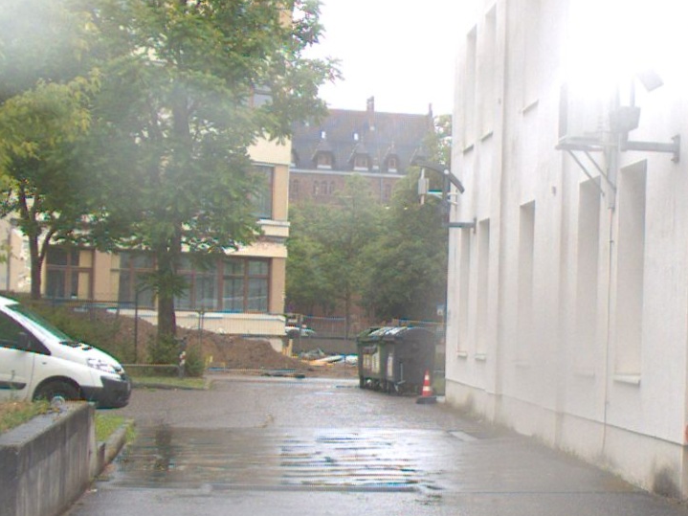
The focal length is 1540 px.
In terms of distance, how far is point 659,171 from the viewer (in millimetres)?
15945

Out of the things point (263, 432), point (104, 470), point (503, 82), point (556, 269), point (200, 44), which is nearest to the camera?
point (104, 470)

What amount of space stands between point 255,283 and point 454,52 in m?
43.9

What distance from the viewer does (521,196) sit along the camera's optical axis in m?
23.4

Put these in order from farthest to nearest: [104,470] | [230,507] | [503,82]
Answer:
[503,82] > [104,470] > [230,507]

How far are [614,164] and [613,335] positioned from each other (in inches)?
74.1

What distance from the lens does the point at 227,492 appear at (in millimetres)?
14968

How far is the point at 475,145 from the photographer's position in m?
28.0

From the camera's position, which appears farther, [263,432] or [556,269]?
[263,432]

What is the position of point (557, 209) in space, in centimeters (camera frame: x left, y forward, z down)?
(-283, 2046, -63)

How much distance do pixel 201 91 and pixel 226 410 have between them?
513 inches

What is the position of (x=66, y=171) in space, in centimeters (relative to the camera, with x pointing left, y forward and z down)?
(685, 3959, -204)

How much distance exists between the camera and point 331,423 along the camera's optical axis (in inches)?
979

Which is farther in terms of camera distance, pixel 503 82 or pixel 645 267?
pixel 503 82

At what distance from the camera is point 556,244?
20.4 metres

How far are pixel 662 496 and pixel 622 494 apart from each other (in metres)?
0.42

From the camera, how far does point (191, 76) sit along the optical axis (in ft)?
127

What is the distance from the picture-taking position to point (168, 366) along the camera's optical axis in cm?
4164

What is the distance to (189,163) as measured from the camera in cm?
3945

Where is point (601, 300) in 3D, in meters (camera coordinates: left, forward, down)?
(-3.06, 18.22, 0.47)

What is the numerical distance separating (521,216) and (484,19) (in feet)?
17.1

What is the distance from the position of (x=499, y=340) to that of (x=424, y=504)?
10.4 m
